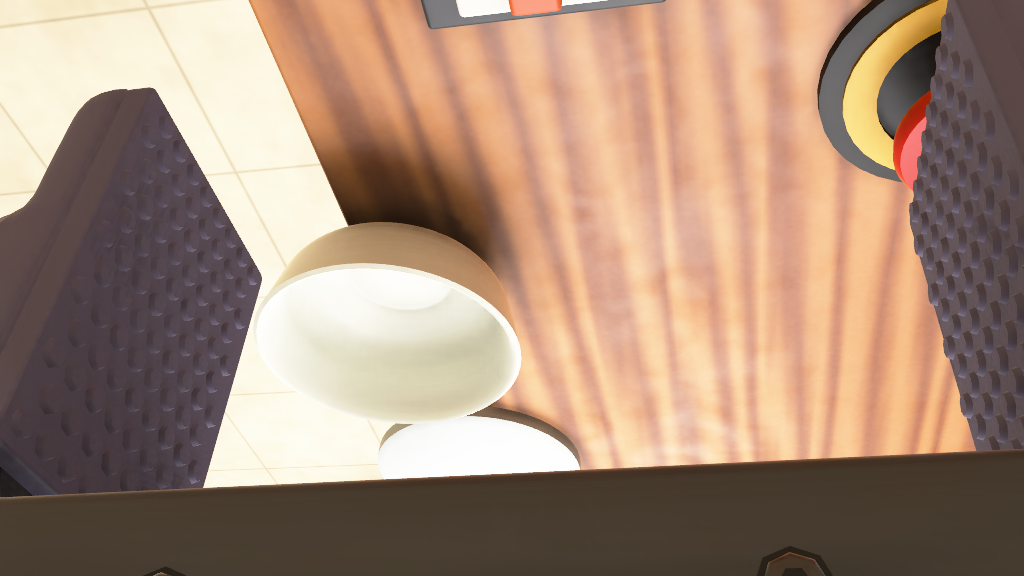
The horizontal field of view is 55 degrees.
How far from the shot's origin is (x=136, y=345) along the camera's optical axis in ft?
0.38

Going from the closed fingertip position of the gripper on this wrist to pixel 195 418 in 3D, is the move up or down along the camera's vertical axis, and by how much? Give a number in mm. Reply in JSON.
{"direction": "down", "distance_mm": 35}

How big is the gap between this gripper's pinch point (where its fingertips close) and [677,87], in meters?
0.30

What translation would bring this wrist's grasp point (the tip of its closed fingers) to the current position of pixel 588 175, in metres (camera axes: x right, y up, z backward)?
(0.031, 0.034, -0.323)

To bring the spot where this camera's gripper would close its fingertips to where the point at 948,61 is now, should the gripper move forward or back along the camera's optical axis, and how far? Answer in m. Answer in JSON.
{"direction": "back", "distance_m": 0.022}

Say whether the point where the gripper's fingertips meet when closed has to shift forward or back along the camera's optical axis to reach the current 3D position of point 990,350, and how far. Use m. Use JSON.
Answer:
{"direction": "back", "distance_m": 0.027}

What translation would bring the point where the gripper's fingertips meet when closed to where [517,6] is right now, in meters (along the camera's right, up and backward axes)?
(-0.003, 0.079, -0.207)

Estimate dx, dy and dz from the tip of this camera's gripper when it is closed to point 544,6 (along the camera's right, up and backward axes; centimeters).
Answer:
(0.6, 7.9, -20.6)

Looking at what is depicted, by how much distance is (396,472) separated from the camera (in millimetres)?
657

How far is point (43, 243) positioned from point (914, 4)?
0.34 meters

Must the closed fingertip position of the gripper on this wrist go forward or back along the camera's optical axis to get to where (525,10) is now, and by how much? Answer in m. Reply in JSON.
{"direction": "forward", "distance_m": 0.208}

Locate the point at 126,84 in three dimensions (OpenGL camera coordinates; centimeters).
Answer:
(-62.6, 33.1, -158.8)

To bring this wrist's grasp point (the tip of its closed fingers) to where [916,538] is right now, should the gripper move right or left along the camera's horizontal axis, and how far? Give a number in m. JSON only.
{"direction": "right", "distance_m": 0.021}

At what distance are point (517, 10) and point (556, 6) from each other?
0.01m

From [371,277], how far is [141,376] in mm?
394

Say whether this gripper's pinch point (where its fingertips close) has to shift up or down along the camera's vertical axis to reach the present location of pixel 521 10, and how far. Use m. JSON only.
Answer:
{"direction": "up", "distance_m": 0.078}

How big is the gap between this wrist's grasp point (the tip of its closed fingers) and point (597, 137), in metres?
0.31

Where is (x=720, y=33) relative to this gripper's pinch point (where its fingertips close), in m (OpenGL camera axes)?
(0.078, 0.084, -0.260)

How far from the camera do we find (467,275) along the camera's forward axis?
0.44 metres

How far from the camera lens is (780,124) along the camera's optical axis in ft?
1.39
